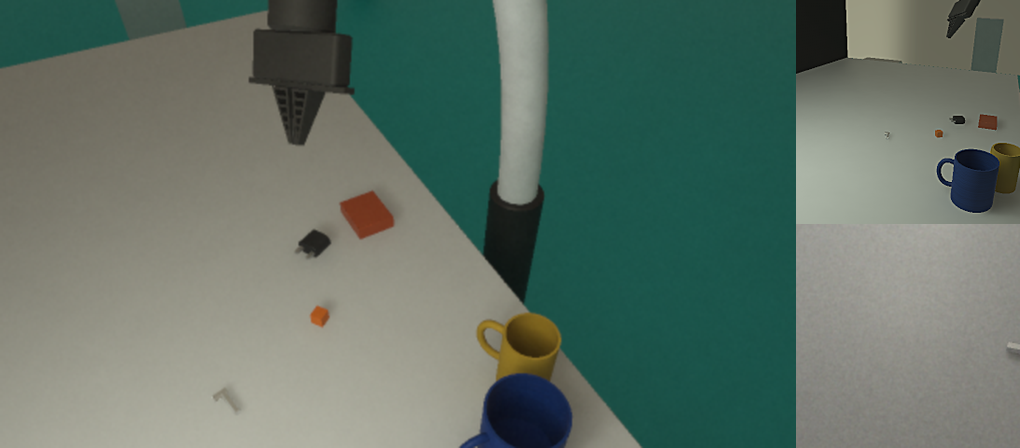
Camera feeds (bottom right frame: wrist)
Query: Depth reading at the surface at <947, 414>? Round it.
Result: Roughly 48 cm from the viewpoint.
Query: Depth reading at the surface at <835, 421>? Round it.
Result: Roughly 50 cm from the viewpoint.
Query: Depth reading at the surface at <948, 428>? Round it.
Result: Roughly 48 cm from the viewpoint.
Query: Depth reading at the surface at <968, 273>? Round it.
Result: Roughly 53 cm from the viewpoint.
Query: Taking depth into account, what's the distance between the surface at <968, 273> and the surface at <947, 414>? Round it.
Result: Around 14 cm, point to point.
